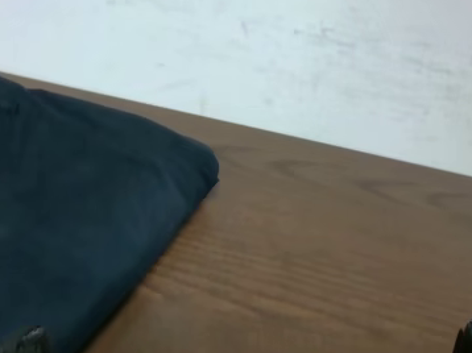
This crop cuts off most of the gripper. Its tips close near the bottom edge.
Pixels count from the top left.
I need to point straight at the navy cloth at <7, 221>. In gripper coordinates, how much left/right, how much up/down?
Left by 17.5 centimetres and down by 7.8 centimetres
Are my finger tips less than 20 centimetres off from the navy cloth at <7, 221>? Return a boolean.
False
